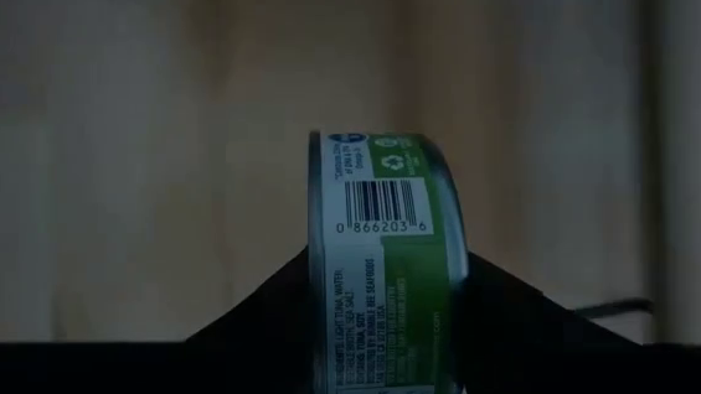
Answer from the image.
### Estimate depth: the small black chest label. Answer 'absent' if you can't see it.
absent

### Find a green label. Give the pixel, then the depth in cm. Answer 'absent' if you can't see it.
<417, 300>, 8 centimetres

### How much distance separates the camera from the spot at pixel <330, 275>?
about 8 centimetres

